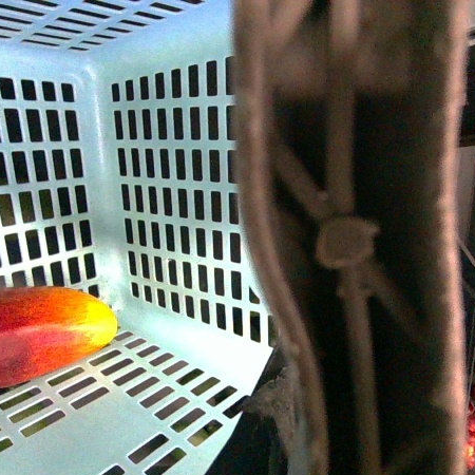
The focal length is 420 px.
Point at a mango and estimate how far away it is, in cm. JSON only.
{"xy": [15, 336], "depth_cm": 24.1}
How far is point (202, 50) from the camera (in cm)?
24.4
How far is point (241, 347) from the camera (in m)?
0.295
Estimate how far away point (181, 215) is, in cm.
29.1
